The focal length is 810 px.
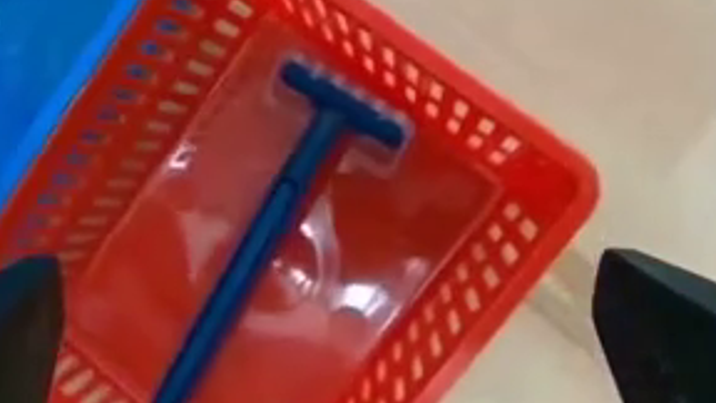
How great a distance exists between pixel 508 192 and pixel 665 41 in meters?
0.058

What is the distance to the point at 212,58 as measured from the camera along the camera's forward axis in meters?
0.229

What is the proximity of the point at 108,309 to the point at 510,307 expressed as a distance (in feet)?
0.437

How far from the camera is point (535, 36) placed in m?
0.230

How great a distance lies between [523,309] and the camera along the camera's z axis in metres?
0.236

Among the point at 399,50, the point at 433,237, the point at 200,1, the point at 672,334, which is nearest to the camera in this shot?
the point at 672,334

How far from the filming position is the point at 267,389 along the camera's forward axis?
24.6cm

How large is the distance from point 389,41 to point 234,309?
99 millimetres

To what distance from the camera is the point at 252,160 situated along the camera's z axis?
240mm

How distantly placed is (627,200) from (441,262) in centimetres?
5.3

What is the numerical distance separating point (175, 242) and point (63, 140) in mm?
60

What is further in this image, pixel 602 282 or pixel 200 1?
pixel 200 1

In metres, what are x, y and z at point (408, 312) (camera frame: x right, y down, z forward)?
(0.014, 0.031, 0.236)

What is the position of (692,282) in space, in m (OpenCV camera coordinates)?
(0.038, 0.009, 0.099)

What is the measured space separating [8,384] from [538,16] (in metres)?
0.183

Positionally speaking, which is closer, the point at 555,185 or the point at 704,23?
the point at 555,185

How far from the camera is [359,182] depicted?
236mm

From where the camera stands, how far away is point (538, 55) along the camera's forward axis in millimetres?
230

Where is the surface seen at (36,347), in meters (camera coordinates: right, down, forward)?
(-0.038, 0.017, 0.094)

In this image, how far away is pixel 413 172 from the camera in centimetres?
23.3

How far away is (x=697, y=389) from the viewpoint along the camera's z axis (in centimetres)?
9.2

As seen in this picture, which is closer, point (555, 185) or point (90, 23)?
point (555, 185)

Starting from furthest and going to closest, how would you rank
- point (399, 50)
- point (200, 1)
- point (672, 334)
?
point (200, 1), point (399, 50), point (672, 334)
